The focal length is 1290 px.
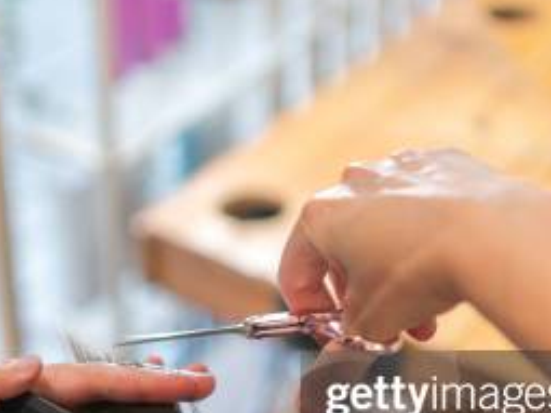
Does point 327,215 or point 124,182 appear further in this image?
point 124,182

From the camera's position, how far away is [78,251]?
1907mm

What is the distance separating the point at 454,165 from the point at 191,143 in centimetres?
124

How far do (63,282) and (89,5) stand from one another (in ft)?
1.79

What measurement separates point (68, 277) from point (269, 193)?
2.51 feet

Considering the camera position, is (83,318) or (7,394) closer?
(7,394)

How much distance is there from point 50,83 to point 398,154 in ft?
3.38

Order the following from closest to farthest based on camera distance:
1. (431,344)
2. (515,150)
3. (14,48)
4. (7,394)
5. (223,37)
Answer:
(7,394)
(431,344)
(515,150)
(14,48)
(223,37)

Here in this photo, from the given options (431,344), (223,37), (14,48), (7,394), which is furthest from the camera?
(223,37)

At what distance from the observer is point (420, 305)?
67cm

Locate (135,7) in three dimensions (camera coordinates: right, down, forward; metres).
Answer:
(-0.19, -0.27, 1.75)

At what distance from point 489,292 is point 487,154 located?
428mm

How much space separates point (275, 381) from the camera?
37.6 inches

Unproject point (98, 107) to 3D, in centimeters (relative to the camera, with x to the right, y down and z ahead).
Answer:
(-22, -12, 160)

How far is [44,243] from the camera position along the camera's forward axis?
6.27 ft

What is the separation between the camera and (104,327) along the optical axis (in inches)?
74.2

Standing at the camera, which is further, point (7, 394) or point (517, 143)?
point (517, 143)

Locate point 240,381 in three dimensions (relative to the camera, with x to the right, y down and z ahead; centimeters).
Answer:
(-2, 12, 89)

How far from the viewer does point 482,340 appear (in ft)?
2.25

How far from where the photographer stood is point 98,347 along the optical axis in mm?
728

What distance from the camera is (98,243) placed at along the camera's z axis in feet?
6.15

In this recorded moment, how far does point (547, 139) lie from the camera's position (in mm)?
1262

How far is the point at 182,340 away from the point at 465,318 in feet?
0.57
